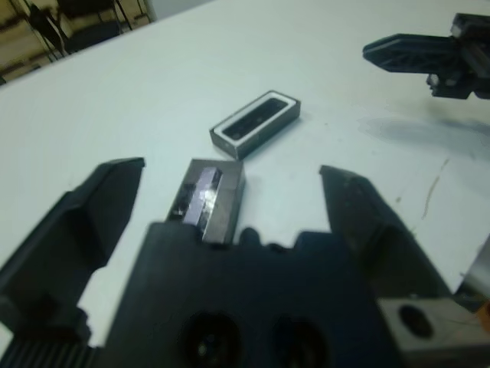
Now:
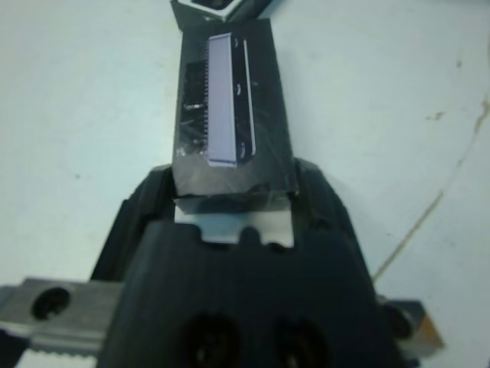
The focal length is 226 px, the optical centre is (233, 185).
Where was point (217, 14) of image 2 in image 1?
[233, 144]
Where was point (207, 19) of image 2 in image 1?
[227, 145]
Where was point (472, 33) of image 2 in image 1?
[420, 175]
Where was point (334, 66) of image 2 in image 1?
[302, 186]
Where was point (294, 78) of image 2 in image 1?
[273, 189]
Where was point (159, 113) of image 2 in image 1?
hidden
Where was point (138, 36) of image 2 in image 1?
[188, 142]
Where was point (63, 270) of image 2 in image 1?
[95, 282]
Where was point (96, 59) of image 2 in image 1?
[158, 152]
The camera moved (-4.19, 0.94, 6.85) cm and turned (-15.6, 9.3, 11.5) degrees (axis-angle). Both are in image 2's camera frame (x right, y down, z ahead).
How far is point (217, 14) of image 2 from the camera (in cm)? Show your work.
Same point in image 1: (233, 144)
Lens distortion: small
Corrected for the turn = (233, 144) rotated by (15.6, -9.3, -11.5) degrees = (178, 79)
Disparity in y = 79 - 14 = 65 px
Pixels from centre = 79 - 185 = -106 px
Depth = (focal length · move down - pixels from centre · move ahead) / disparity = (226 · 0.94 - (-106) · 6.85) / 65 = (212.44 - (-726.1)) / 65 = 938.54 / 65 = 14.4 cm
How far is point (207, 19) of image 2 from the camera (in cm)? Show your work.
Same point in image 1: (227, 145)
Lens distortion: small
Corrected for the turn = (227, 145) rotated by (15.6, -9.3, -11.5) degrees = (172, 81)
Disparity in y = 81 - 19 = 62 px
Pixels from centre = 81 - 185 = -104 px
Depth = (focal length · move down - pixels from centre · move ahead) / disparity = (226 · 0.94 - (-104) · 6.85) / 62 = (212.44 - (-712.4)) / 62 = 924.84 / 62 = 14.9 cm
